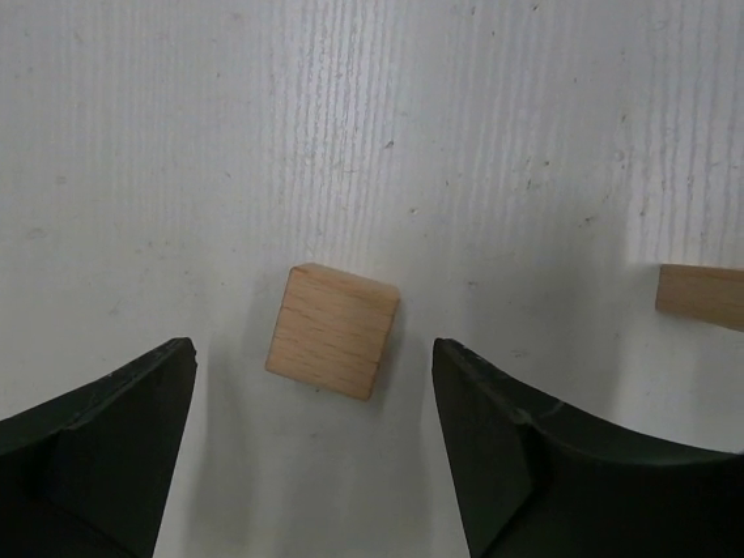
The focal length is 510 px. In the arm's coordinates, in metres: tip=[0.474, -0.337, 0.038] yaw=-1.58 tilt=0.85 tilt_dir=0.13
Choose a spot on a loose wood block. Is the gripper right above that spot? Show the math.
Loose wood block: pixel (332, 331)
Spot straight below the gripper: (309, 350)
Error right in the image: about 0.009 m
Error up in the image: about 0.008 m
Image right, in the arm's axes = (cos(yaw), sin(yaw)) = (cos(-1.58), sin(-1.58)) = (-0.009, -1.000)
Image up, in the arm's axes = (-sin(yaw), cos(yaw)) = (1.000, -0.009)
Move = error right * image right + error up * image up = 0.009 * (-0.009, -1.000) + 0.008 * (1.000, -0.009) = (0.008, -0.009) m
New position = tip + move = (0.474, -0.337) + (0.008, -0.009) = (0.482, -0.346) m
Length of the move = sqrt(0.008^2 + (-0.009)^2) = 0.012 m
Lined up (within 0.02 m)? 0.012 < 0.02, so yes
